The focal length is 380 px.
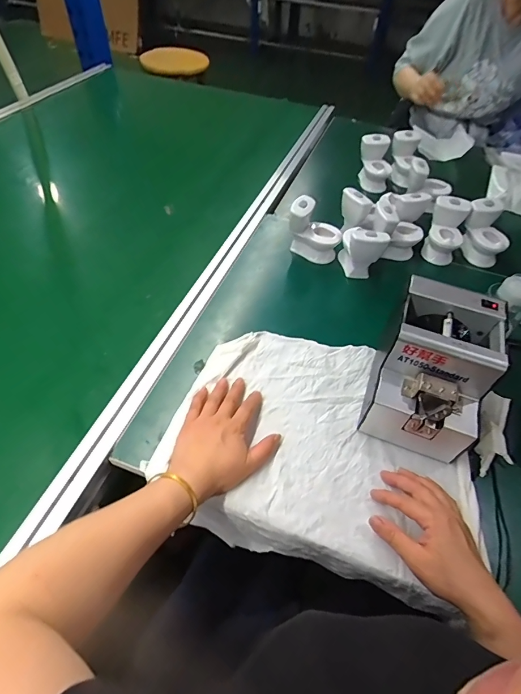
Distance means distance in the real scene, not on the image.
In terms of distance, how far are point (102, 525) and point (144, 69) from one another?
1840 mm

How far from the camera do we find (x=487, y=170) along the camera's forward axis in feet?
3.435

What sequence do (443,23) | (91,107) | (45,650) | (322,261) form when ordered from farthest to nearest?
1. (91,107)
2. (443,23)
3. (322,261)
4. (45,650)

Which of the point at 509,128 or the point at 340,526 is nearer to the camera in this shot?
the point at 340,526

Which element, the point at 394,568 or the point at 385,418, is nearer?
the point at 394,568

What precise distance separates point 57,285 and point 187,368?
0.276 metres

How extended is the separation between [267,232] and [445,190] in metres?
0.429

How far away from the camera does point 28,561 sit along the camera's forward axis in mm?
288

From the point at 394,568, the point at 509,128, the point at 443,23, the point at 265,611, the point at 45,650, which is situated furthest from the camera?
the point at 509,128

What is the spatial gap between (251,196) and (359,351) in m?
0.553

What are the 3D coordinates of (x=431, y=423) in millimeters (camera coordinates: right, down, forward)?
(206, 92, 460)

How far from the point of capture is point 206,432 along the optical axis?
1.513ft

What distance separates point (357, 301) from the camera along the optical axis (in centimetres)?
73.3

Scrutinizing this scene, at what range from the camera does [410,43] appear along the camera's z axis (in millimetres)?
1223

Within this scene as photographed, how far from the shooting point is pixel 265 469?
475 mm

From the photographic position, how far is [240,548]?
518mm

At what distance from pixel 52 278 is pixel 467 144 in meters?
1.086

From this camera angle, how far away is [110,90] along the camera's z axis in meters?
1.784

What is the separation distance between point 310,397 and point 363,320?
0.259 m

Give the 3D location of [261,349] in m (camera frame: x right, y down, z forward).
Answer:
(0.001, 0.004, 0.595)

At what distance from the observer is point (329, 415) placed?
1.754 feet

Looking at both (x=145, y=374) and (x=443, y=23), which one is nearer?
(x=145, y=374)

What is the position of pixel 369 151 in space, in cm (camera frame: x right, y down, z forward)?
(25.9, -46.4, 90.5)
